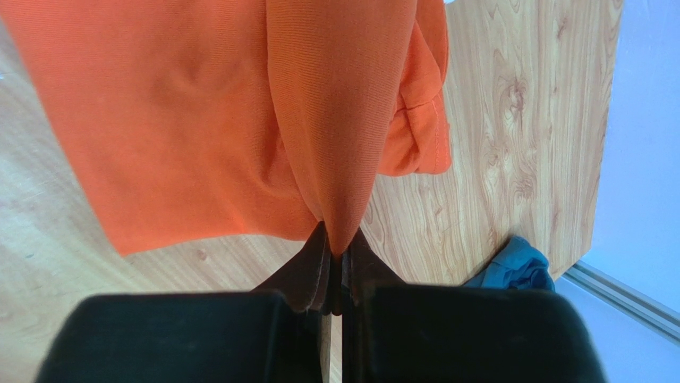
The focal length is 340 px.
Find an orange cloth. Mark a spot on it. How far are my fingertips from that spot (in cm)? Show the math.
Where the fingertips would meet: pixel (334, 229), depth ~ 14.9 cm
Orange cloth: pixel (235, 107), depth ~ 18.8 cm
Forward = object depth - fingertip depth = 18.8 - 14.9 = 3.9 cm
Right of the fingertips ~ -5.5 cm
Down from the fingertips ~ -6.3 cm
Straight-line distance = sqrt(forward**2 + right**2 + down**2) = sqrt(3.9**2 + (-5.5)**2 + (-6.3)**2) = 9.2 cm
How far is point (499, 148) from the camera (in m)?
0.331
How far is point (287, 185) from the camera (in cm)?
20.7
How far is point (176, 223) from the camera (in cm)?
20.1
